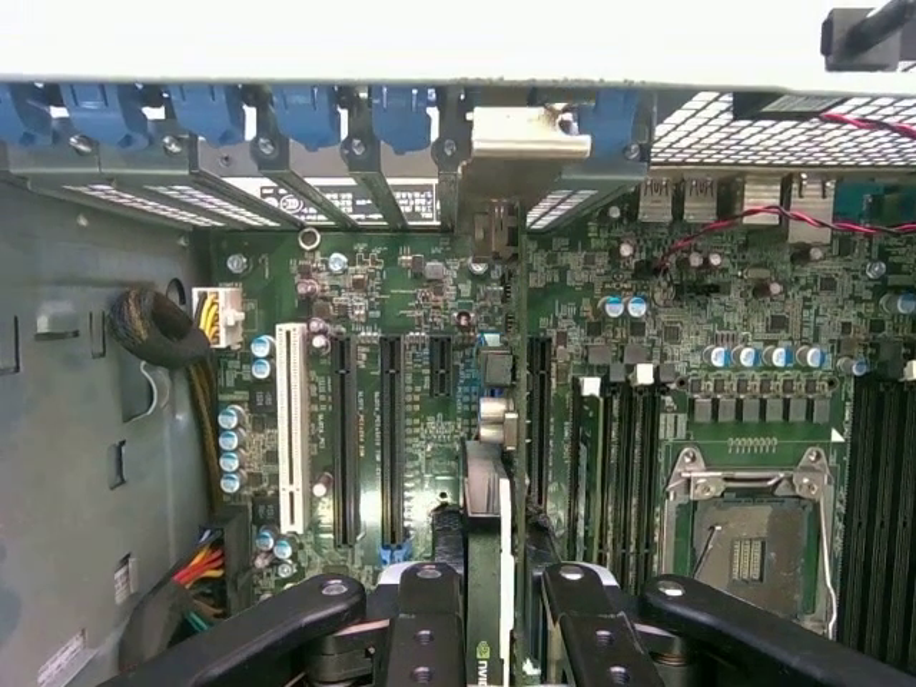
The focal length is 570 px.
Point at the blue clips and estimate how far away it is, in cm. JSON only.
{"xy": [308, 113], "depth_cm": 11.1}
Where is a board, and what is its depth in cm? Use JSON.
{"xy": [428, 286], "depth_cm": 23.6}
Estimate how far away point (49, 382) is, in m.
0.149
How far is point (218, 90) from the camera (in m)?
0.110
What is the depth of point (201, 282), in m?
0.232
